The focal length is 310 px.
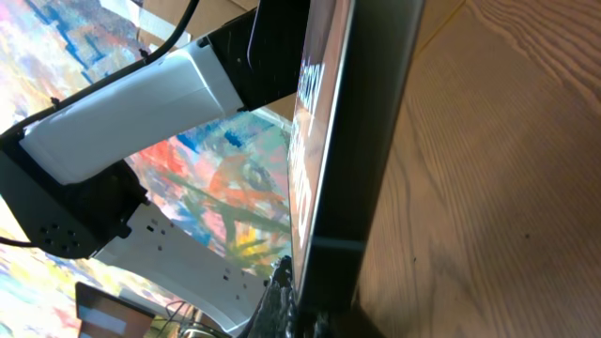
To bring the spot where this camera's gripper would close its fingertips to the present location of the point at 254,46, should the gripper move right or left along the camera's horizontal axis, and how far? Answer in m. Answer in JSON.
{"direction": "left", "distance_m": 0.026}

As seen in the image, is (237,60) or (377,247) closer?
(237,60)

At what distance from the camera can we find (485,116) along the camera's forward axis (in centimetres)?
41.3

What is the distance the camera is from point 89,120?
8.88 inches

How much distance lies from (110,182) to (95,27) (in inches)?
26.64

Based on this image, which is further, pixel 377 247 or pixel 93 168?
pixel 377 247

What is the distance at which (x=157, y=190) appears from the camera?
1125mm

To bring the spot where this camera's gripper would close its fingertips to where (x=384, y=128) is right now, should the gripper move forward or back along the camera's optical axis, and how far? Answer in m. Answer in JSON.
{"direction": "back", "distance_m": 0.057}

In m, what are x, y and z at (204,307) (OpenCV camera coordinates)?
(-0.105, 0.157, 0.340)

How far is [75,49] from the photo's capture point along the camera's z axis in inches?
31.35

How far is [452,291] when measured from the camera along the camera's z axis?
33.8 cm

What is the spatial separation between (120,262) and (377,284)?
34.3cm

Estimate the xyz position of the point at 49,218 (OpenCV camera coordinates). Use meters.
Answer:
(-0.210, 0.043, 0.255)

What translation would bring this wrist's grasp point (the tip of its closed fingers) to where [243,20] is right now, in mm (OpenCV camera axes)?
(-33, -125, 91)

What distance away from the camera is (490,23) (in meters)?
0.498

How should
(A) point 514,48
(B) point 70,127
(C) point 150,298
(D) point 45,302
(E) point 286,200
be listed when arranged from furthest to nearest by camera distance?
(D) point 45,302 > (C) point 150,298 > (E) point 286,200 > (A) point 514,48 > (B) point 70,127

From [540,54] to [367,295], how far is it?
0.399 meters

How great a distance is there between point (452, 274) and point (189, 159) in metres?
0.865

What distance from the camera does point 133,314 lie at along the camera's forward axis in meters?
1.451

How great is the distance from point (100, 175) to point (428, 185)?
418mm

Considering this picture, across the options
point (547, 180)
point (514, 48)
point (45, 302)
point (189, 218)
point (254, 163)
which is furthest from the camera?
point (45, 302)

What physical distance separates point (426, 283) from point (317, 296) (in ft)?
1.229

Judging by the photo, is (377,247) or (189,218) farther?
(189,218)

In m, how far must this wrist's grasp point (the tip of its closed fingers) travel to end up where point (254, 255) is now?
1.285

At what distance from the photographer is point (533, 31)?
0.406 meters

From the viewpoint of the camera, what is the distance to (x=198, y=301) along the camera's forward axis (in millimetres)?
335

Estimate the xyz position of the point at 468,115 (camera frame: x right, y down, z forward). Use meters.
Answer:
(0.251, -0.077, 0.446)
